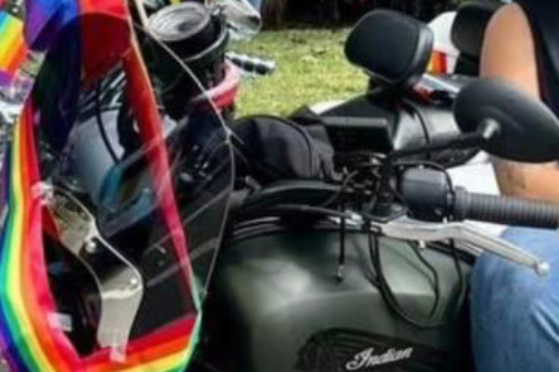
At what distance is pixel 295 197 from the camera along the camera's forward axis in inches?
89.3

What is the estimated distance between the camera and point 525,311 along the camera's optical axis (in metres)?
2.21

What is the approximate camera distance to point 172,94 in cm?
206

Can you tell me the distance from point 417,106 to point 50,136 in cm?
109

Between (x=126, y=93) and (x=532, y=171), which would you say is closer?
(x=126, y=93)

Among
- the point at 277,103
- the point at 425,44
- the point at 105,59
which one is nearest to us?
the point at 105,59

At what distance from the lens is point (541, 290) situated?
2.24 m

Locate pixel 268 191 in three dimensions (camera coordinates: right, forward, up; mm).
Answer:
(-18, 2260, -10)

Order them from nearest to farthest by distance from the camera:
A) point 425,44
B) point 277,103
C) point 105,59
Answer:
1. point 105,59
2. point 425,44
3. point 277,103

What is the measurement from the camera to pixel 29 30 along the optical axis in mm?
1854

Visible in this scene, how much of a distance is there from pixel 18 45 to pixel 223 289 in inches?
21.2

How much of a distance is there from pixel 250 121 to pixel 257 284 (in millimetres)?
341

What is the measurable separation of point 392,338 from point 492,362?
0.55 feet

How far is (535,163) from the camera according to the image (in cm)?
206

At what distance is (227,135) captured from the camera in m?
2.04

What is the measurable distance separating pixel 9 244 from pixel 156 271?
221mm

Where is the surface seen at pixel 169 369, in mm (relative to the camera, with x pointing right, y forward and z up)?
(-157, 1998, -263)

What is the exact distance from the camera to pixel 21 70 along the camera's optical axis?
2.18 m

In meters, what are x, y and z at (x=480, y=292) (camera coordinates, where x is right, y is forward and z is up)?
(0.33, 2.25, -0.17)

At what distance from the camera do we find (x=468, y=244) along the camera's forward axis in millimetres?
2229

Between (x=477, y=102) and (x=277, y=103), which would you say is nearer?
(x=477, y=102)

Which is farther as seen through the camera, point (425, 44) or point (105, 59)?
point (425, 44)

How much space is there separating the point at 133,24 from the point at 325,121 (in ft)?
2.06
